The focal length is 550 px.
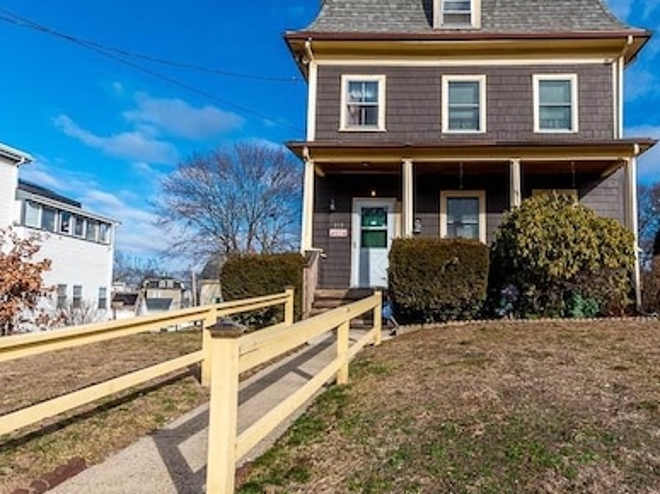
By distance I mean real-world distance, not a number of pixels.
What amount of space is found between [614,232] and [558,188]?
172 inches

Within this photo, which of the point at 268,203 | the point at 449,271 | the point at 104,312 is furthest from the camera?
the point at 268,203

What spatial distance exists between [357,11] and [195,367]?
426 inches

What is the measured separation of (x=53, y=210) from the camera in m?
24.1

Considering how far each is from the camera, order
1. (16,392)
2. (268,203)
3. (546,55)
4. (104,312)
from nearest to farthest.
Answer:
(16,392) → (546,55) → (104,312) → (268,203)

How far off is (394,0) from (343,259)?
705 cm

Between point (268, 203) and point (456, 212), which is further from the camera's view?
point (268, 203)

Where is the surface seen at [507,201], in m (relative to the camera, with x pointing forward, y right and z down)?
(12.99, 4.37, -1.12)

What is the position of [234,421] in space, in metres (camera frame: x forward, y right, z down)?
(2.63, -0.44, 0.82)

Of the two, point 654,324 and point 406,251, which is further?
point 406,251

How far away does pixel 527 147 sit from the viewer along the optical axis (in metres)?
11.3

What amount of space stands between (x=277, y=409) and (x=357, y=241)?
10173 mm

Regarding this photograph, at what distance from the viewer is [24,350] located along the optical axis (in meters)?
3.47

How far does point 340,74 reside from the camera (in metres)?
13.8

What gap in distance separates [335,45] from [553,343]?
9680 mm

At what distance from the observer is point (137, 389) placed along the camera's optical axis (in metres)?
5.98

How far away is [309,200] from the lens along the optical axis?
39.1 feet

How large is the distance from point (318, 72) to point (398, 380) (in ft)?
33.5

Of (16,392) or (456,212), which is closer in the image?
(16,392)

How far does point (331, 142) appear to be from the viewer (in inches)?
483

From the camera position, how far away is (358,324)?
1057cm

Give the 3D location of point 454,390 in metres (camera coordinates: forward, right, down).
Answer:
(4.76, 1.12, 1.29)

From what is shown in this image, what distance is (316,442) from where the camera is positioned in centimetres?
397
